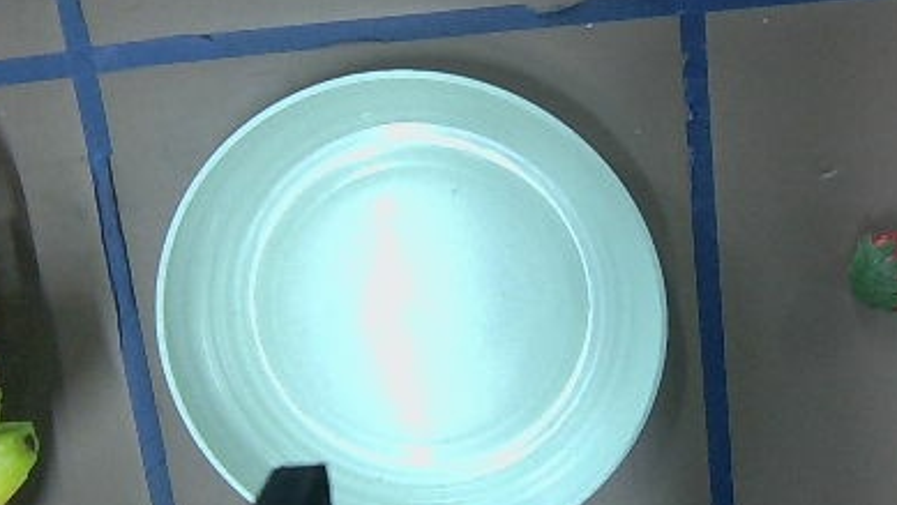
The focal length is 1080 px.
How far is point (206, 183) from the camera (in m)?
0.407
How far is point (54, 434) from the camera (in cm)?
45.4
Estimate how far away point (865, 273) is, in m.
0.421
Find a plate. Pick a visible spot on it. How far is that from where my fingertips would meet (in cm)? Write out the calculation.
Where the fingertips would meet: at (656, 484), depth ~ 15.9 cm
Plate: at (409, 284), depth ~ 43.4 cm
Ahead = object depth - fingertip depth = 43.4 - 15.9 = 27.5 cm
Right of the fingertips ~ -8.0 cm
Down from the fingertips ~ -1.4 cm
Total distance = sqrt(ahead**2 + right**2 + down**2) = sqrt(27.5**2 + (-8.0)**2 + (-1.4)**2) = 28.7 cm
